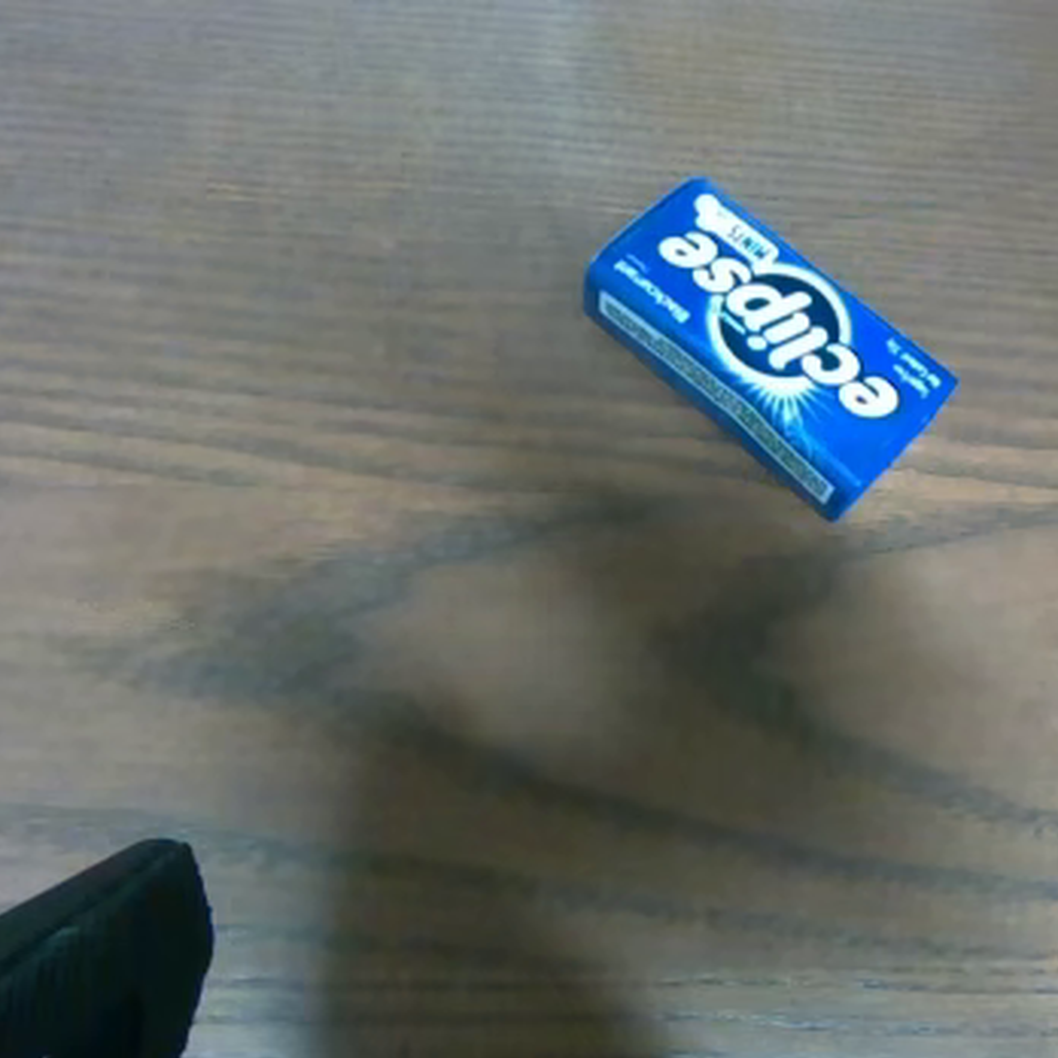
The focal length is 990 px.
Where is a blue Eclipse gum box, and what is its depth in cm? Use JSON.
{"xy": [755, 335], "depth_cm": 20.9}
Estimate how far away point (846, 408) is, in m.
0.205
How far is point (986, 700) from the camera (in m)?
0.209
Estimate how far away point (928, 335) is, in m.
0.240
